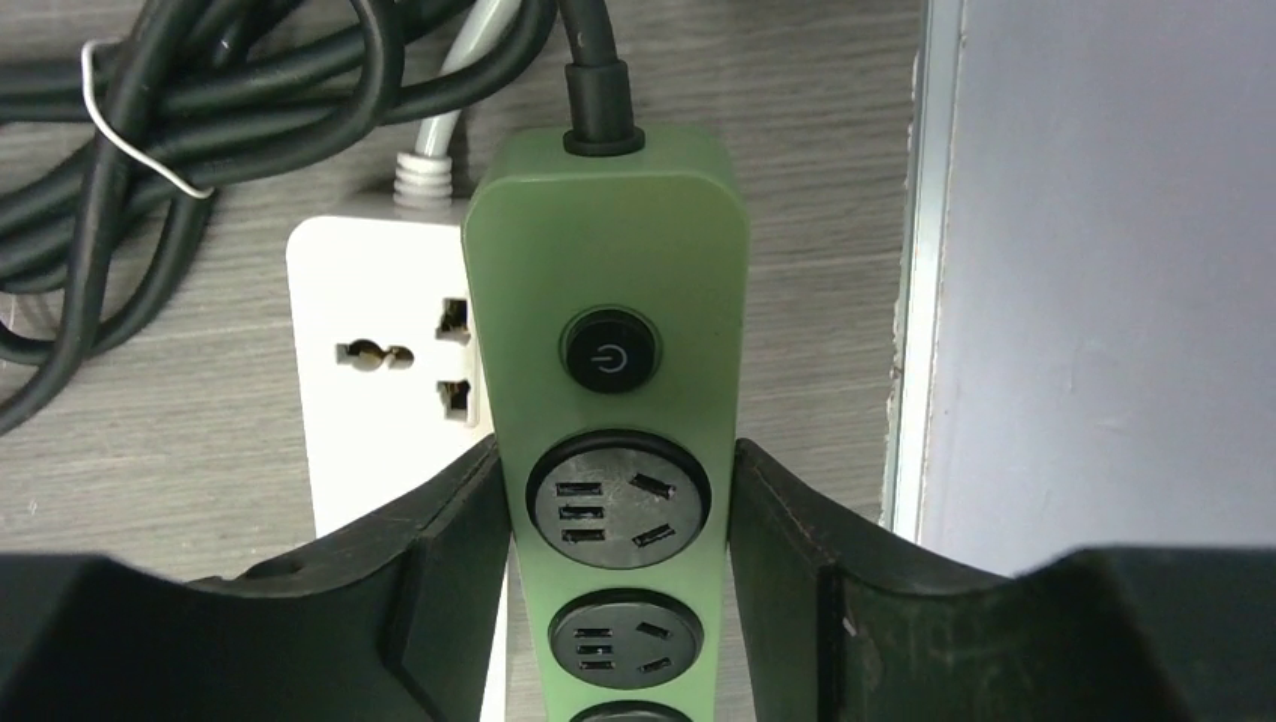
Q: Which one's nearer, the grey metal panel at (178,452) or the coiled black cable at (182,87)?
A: The coiled black cable
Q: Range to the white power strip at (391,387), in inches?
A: 5.9 inches
